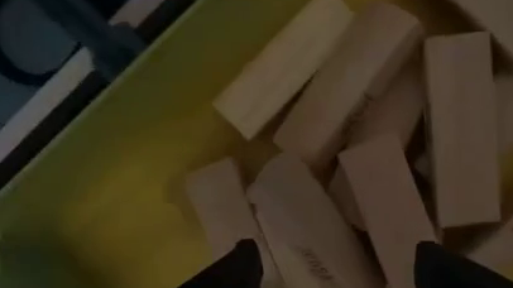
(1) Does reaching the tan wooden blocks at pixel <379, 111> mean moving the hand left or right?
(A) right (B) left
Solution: A
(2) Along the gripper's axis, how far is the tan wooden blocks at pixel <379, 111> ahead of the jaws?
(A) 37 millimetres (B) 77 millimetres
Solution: B
